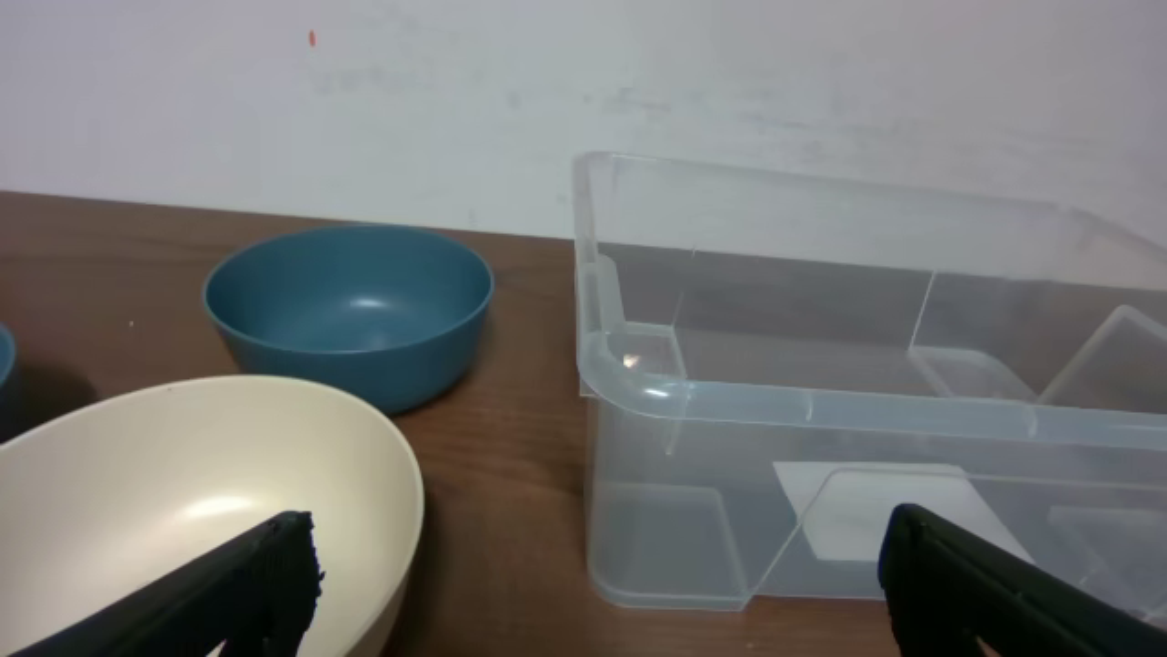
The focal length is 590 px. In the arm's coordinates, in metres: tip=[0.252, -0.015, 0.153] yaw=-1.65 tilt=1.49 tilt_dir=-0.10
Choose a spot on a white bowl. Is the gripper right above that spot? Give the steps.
White bowl: pixel (159, 471)
Going straight down, the gripper lands: below the picture
Offset right in the picture ≈ -0.177 m
Offset up in the picture ≈ 0.133 m
Picture right, in the arm's axes = (cos(yaw), sin(yaw)) = (cos(-1.65), sin(-1.65)) = (-0.079, -0.997)
Picture up, in the arm's axes = (-sin(yaw), cos(yaw)) = (0.997, -0.079)
Move = offset right · picture right + offset up · picture up = -0.177 · (-0.079, -0.997) + 0.133 · (0.997, -0.079) = (0.147, 0.166) m
Goal = tip + move = (0.252, -0.015) + (0.147, 0.166) = (0.399, 0.151) m
Distance to move = √(0.147² + 0.166²) = 0.222 m
Lined up (within 0.02 m)? 0.222 ≥ 0.02, so no
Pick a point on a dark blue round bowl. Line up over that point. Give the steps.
Dark blue round bowl: pixel (347, 303)
Going straight down, the gripper lands: below the picture
Offset right in the picture ≈ -0.153 m
Offset up in the picture ≈ 0.316 m
Picture right, in the arm's axes = (cos(yaw), sin(yaw)) = (cos(-1.65), sin(-1.65)) = (-0.079, -0.997)
Picture up, in the arm's axes = (-sin(yaw), cos(yaw)) = (0.997, -0.079)
Move = offset right · picture right + offset up · picture up = -0.153 · (-0.079, -0.997) + 0.316 · (0.997, -0.079) = (0.327, 0.128) m
Goal = tip + move = (0.252, -0.015) + (0.327, 0.128) = (0.579, 0.113) m
Distance to move = √(0.327² + 0.128²) = 0.351 m
Lined up before moving (within 0.02 m)? 0.351 ≥ 0.02, so no
